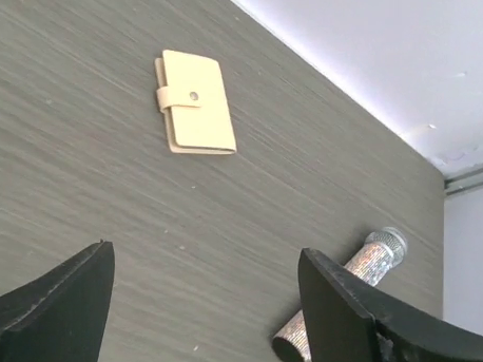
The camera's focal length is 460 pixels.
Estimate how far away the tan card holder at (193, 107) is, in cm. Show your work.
Physical span ≈ 10.9 cm
Edges: (182, 52), (202, 153)
Span in the image = √((202 - 182)² + (153 - 52)²) = 103 px
Depth = focal length × physical span / span in the image = 460 × 10.9 / 103 = 48.7 cm
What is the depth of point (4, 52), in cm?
38.6
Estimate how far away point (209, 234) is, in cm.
45.2
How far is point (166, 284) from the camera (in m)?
0.409
